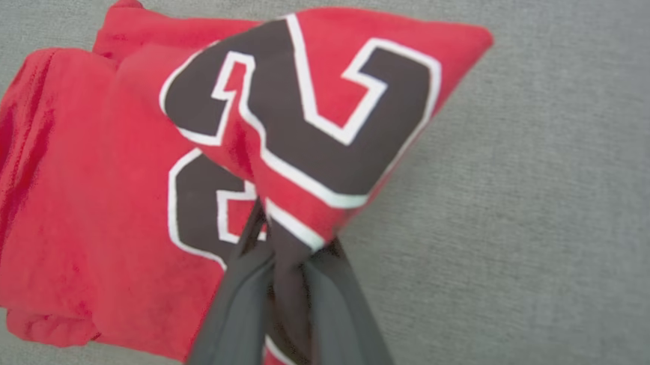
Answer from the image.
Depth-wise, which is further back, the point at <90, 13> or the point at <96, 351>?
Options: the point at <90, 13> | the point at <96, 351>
the point at <90, 13>
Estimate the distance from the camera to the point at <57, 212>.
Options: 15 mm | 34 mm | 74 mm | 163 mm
163 mm
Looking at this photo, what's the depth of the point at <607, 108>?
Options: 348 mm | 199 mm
199 mm
